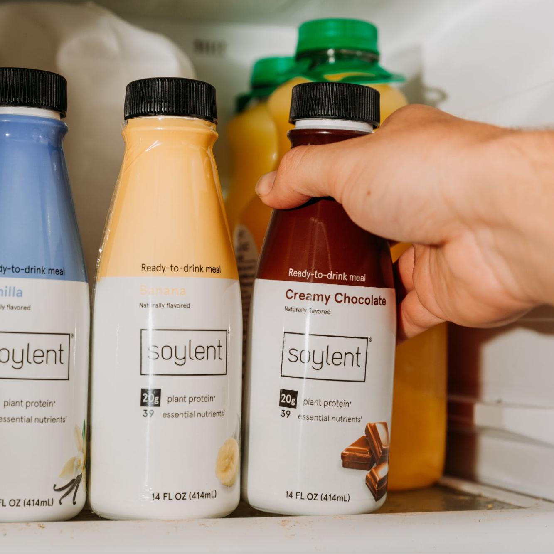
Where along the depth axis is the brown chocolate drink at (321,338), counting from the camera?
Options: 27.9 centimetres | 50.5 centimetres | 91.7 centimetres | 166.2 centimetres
50.5 centimetres
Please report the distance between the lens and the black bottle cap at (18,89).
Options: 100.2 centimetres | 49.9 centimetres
49.9 centimetres
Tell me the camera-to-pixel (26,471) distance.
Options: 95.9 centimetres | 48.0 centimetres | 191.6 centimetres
48.0 centimetres
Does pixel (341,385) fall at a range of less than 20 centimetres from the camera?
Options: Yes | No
No
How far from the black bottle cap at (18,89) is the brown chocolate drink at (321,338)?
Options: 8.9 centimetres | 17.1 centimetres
17.1 centimetres
